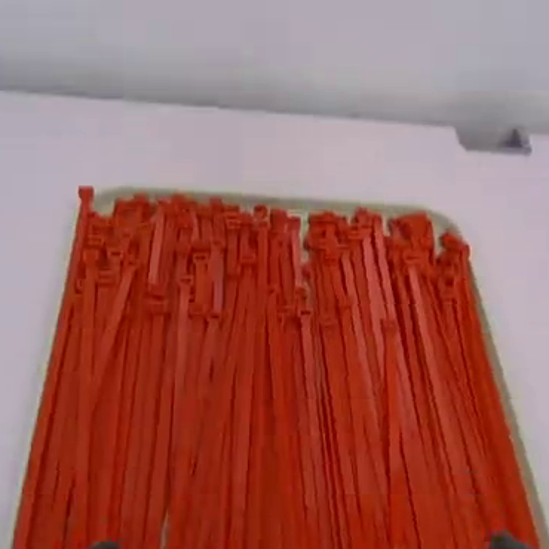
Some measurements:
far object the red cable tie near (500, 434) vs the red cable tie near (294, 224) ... the red cable tie near (294, 224)
